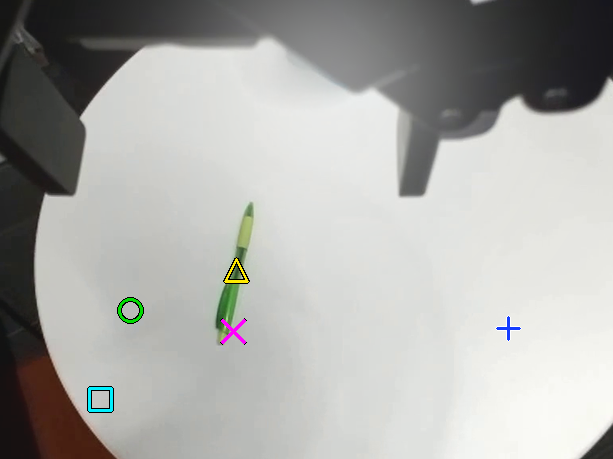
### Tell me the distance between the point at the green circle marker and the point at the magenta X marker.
9.9cm

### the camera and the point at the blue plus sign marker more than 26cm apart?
yes

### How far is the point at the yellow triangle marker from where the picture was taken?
53.7cm

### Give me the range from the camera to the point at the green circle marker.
54.0cm

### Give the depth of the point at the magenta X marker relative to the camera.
51.7cm

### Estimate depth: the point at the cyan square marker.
50.5cm

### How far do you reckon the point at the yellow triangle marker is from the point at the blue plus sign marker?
24.5cm

